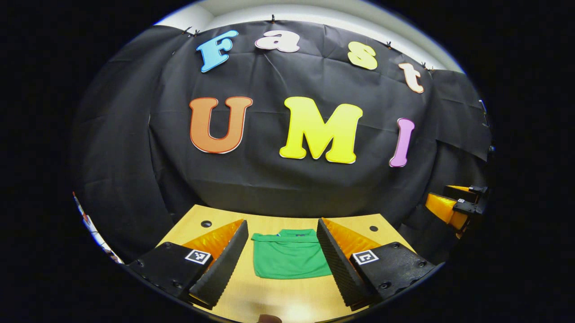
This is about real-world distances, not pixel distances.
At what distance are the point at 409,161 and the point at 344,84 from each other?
22.91 inches

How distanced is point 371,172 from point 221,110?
743 millimetres

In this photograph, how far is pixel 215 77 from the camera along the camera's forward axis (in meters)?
0.50

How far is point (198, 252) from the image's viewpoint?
6.5 centimetres

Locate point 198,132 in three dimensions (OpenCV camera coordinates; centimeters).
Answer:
(-39.1, -16.4, 54.2)

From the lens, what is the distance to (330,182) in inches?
23.52

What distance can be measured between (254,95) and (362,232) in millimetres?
888

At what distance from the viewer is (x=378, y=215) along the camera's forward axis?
71.0cm

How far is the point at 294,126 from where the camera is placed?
1.790 ft

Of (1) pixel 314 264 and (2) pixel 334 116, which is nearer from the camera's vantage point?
(1) pixel 314 264

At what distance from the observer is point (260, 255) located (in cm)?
43.6

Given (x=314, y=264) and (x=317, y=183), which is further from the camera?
(x=317, y=183)

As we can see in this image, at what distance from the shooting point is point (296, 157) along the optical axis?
22.52 inches

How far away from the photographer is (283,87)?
1.687ft

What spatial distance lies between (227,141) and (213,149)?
80mm

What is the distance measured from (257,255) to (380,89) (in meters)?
0.99

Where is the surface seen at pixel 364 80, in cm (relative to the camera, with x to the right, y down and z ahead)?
(37.7, -45.8, 50.5)

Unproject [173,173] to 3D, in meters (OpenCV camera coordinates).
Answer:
(-0.579, 0.055, 0.571)

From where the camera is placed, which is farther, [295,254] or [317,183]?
[317,183]

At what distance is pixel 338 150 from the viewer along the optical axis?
0.57 metres

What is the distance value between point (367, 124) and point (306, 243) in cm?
63.8
